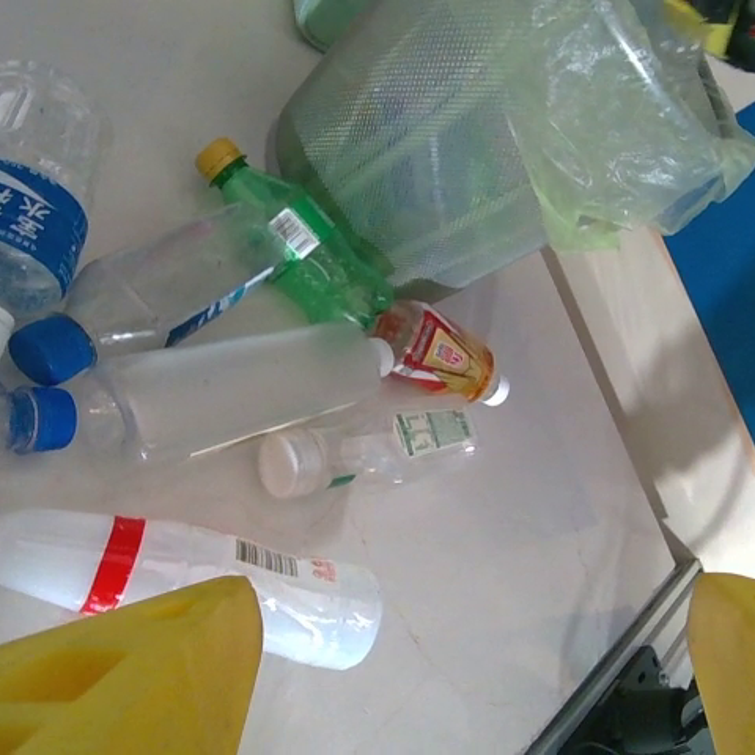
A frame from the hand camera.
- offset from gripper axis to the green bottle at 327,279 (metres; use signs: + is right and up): [-0.10, -0.05]
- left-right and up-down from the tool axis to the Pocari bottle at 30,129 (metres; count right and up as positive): [-0.21, 0.05]
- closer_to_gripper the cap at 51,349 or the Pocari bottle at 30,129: cap
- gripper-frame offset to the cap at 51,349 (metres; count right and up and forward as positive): [-0.19, -0.04, 0.19]
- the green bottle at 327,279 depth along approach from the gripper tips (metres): 0.34
